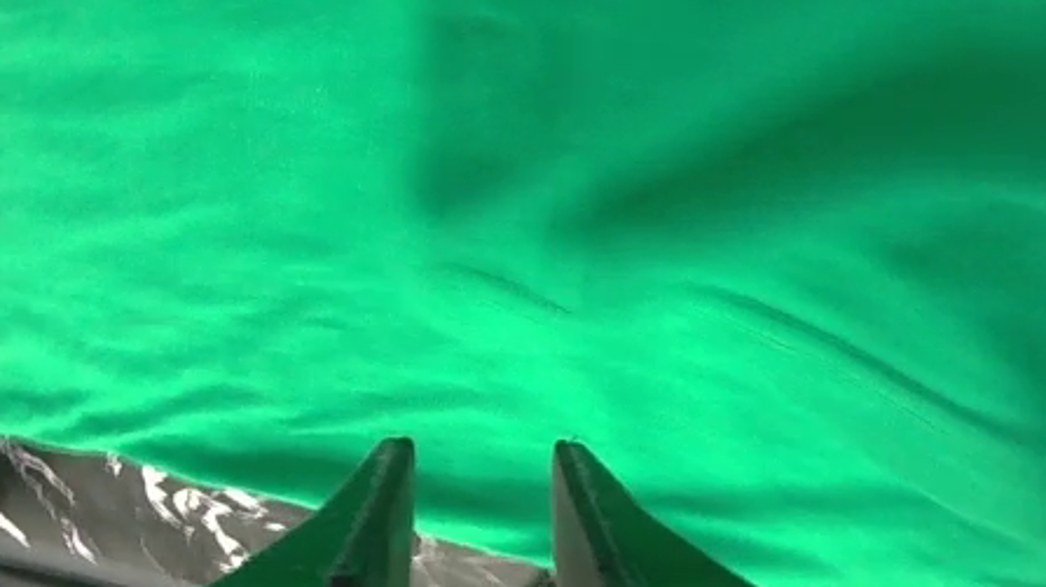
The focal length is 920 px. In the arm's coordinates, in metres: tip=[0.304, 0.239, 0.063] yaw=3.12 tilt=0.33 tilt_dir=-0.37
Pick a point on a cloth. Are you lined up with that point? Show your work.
Cloth: pixel (745, 132)
Spot straight below the gripper: (560, 267)
Gap right in the picture ≈ 0.030 m
Gap up in the picture ≈ 0.038 m
Picture right, in the arm's axes = (cos(yaw), sin(yaw)) = (cos(3.12), sin(3.12)) = (-1.000, 0.022)
Picture up, in the arm's axes = (-sin(yaw), cos(yaw)) = (-0.022, -1.000)
Move = gap right × picture right + gap up × picture up = 0.030 × (-1.000, 0.022) + 0.038 × (-0.022, -1.000) = (-0.031, -0.037) m
New position = tip + move = (0.304, 0.239) + (-0.031, -0.037) = (0.273, 0.202) m
Length of the move = √((-0.031)² + (-0.037)²) = 0.048 m
Lined up (within 0.02 m)? 0.048 ≥ 0.02, so no
